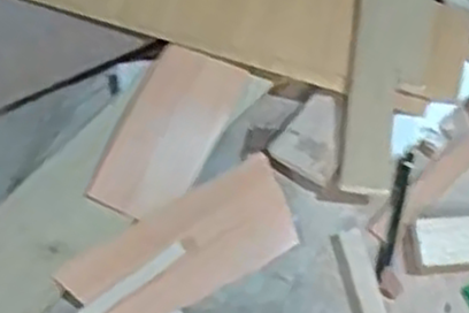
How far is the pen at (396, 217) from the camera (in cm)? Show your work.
Opposite edges: (408, 152), (380, 283)
True span across the line of sight ≈ 10.9 cm
Span in pixels = √((408 − 380)² + (283 − 152)²) = 134 px
Focal length ≈ 860 px
Distance = focal length × true span / span in pixels = 860 × 10.9 / 134 = 70.0 cm
